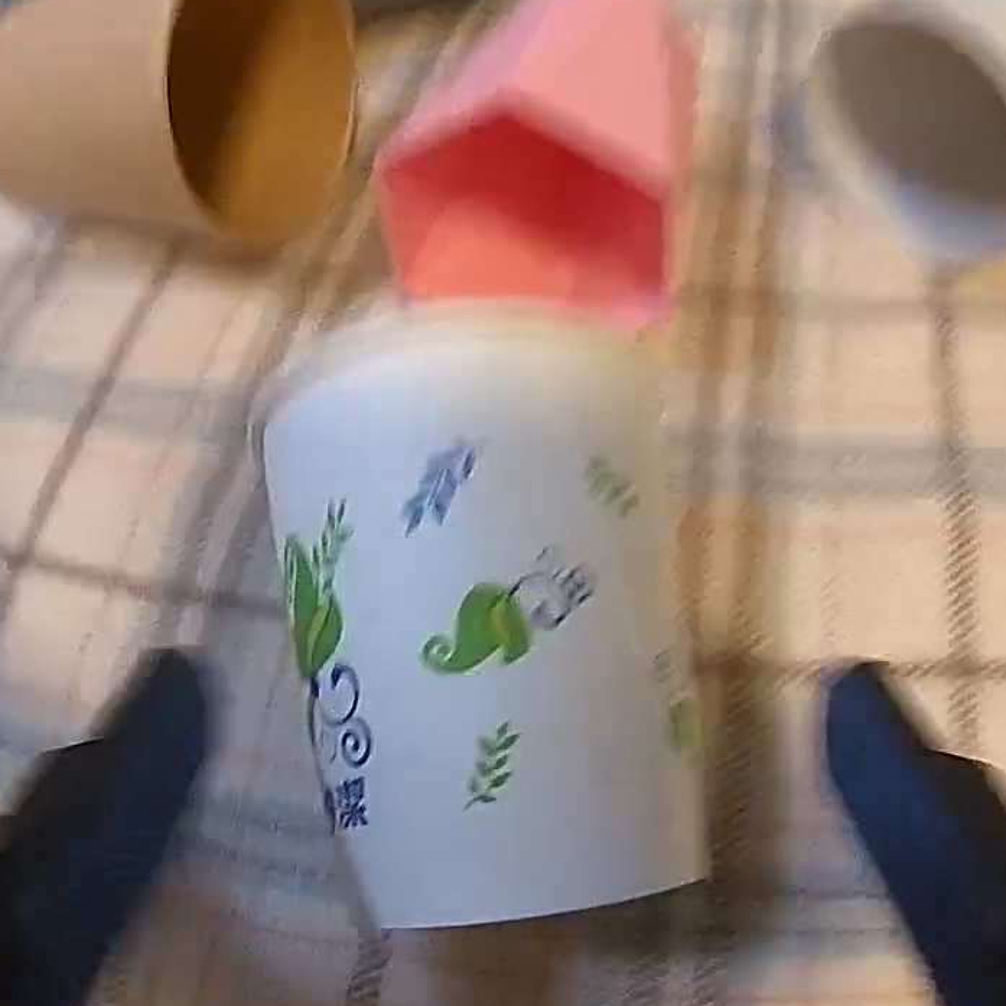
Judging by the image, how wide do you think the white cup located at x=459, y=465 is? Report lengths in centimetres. 5.3 centimetres
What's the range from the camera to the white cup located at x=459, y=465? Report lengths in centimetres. 11.4 centimetres
